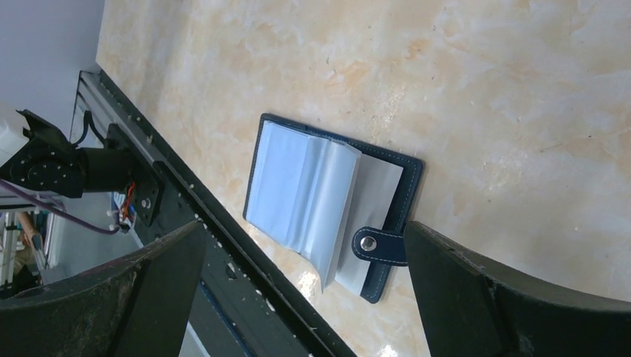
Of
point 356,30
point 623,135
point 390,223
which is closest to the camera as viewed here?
point 623,135

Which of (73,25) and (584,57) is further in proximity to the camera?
(73,25)

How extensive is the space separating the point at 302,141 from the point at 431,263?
6.62 inches

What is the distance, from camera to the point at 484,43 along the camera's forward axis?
7.44 inches

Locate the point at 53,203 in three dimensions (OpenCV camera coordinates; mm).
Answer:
(-571, 55, 717)

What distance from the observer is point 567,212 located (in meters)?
0.165

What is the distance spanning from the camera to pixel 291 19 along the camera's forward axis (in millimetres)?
285

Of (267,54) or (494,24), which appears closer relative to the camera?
(494,24)

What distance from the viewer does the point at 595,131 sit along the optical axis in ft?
0.519

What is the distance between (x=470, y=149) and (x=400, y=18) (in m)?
0.099

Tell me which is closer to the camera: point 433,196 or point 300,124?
point 433,196

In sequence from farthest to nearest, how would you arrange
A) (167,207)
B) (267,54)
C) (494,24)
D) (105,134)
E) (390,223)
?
(105,134) → (167,207) → (267,54) → (390,223) → (494,24)

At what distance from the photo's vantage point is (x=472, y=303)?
87 millimetres

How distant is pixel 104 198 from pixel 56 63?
284 millimetres

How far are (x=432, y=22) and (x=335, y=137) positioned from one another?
10.0 cm

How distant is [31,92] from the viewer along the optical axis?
24.19 inches

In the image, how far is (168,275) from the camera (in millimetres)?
108

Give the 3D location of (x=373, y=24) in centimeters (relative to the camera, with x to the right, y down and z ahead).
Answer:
(4.1, -10.8, 23.4)

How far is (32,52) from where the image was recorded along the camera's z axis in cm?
58.6

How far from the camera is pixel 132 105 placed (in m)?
0.517

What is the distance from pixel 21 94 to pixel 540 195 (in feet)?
2.644

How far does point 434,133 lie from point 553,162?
0.064m

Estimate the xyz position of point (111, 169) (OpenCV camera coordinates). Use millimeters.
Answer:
(-277, -12, 449)
